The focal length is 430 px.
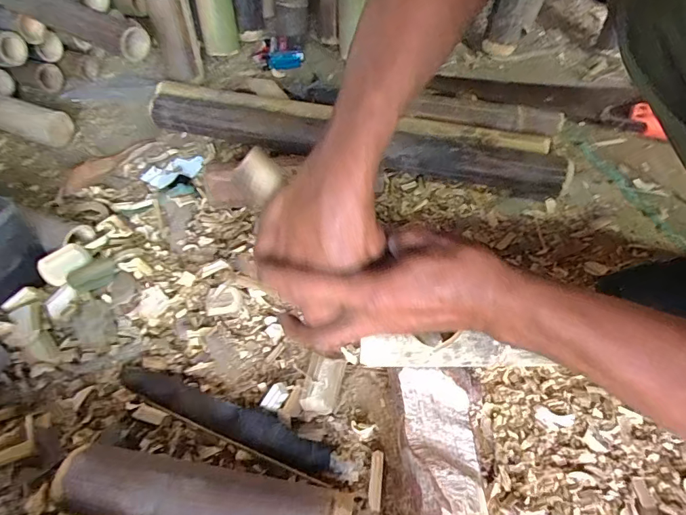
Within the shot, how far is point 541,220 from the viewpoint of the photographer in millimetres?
607

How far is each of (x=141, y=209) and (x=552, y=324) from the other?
59.0 cm

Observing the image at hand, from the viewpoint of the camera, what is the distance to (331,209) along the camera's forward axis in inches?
11.22

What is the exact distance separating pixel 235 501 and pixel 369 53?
14.46 inches

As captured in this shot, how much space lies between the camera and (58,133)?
0.717 m

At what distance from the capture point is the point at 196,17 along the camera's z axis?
32.17 inches

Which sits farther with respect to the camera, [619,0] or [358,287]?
[358,287]

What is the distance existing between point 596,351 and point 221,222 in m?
0.505

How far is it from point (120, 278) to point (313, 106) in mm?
398

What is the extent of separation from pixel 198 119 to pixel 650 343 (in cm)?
66.9

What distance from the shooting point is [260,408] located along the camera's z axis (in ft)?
1.486

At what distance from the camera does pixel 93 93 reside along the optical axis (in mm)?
824

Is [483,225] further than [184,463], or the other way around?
[483,225]

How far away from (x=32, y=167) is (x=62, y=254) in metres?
0.268

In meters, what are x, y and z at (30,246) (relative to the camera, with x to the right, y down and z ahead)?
(-0.398, -0.013, 0.545)

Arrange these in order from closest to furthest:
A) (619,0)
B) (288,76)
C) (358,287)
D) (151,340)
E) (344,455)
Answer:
(619,0), (358,287), (344,455), (151,340), (288,76)

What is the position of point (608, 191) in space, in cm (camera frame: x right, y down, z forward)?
(38.9, -9.7, 62.9)

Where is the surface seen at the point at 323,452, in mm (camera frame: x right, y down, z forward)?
(-19, 191, 418)

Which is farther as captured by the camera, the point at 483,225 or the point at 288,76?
the point at 288,76

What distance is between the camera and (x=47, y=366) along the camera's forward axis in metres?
0.496

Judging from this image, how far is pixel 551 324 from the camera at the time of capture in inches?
10.28

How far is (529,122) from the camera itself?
656 mm

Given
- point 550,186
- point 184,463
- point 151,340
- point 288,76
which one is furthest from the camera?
point 288,76
